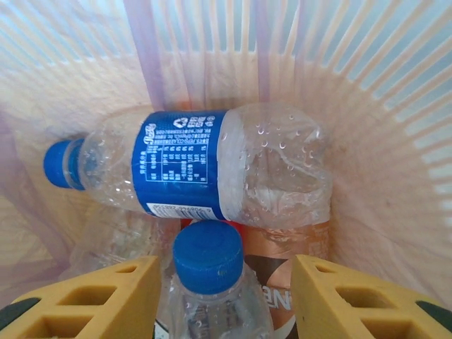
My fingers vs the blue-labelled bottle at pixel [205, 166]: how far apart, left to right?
0.9 centimeters to the left or so.
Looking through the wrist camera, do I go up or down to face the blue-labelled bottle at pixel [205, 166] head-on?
Up.
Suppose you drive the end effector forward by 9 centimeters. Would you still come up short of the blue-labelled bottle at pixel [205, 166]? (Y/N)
N
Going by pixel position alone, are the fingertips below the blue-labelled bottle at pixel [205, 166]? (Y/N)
Y.
